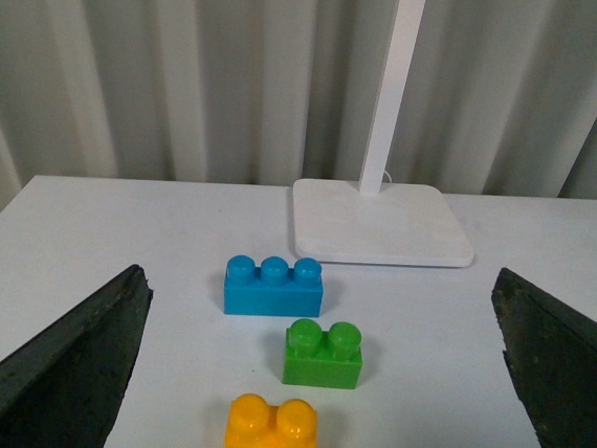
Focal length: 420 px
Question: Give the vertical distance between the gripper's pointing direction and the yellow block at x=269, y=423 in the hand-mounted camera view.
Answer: 8 inches down

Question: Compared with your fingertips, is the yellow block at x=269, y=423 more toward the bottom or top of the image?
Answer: bottom

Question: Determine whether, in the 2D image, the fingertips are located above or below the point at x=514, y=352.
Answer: above

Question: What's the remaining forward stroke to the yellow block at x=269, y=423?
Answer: 4 inches

